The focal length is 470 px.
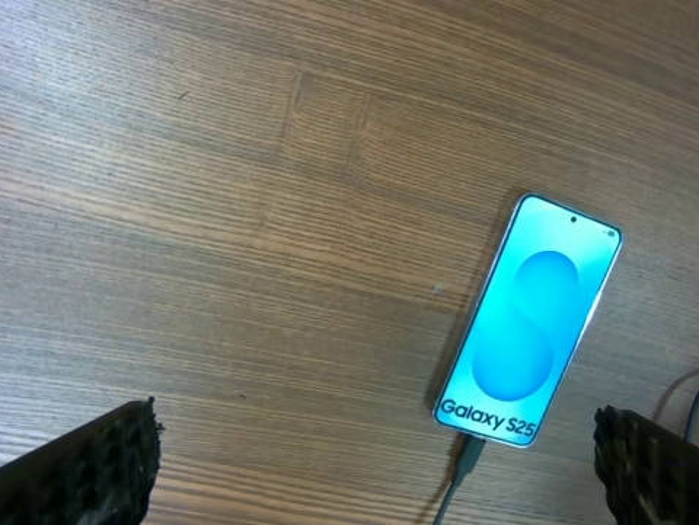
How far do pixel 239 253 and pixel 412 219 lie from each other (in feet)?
0.315

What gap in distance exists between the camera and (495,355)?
27.3cm

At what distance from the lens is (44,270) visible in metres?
0.251

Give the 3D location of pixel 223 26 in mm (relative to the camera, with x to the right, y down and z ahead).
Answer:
(-62, -116, 238)

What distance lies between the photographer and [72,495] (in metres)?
0.075

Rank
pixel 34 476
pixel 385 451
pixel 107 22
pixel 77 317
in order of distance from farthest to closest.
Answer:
pixel 385 451, pixel 77 317, pixel 107 22, pixel 34 476

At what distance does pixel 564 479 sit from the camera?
30.4 cm

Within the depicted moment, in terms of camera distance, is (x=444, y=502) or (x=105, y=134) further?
(x=444, y=502)

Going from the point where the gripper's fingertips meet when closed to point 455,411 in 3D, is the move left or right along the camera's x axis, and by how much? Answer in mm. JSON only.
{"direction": "right", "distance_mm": 57}

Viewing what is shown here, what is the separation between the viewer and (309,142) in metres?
0.251

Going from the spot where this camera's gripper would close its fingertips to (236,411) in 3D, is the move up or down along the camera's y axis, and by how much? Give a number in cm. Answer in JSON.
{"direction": "down", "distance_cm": 5.1}

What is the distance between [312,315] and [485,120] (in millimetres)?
145

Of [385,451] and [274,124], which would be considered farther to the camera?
[385,451]

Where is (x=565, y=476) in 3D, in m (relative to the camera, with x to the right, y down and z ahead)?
(0.145, 0.143, 0.304)

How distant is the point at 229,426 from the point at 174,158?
15.1 cm

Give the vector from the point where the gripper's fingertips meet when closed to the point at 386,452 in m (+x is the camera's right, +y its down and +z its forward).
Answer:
(0.017, 0.083, 0.193)

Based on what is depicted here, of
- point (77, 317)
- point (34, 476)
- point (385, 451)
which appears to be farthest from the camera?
point (385, 451)

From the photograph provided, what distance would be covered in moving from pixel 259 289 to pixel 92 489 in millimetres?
184

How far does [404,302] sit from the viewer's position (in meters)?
0.271

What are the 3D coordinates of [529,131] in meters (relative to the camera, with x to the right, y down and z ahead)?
(0.102, -0.074, 0.260)

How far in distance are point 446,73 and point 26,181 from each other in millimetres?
219

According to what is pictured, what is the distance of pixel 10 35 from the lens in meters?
0.231

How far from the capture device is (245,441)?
0.913ft

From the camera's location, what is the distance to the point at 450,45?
24.8cm

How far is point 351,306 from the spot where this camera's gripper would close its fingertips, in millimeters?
174

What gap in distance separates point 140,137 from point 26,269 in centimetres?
8.8

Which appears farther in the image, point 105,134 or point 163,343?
point 163,343
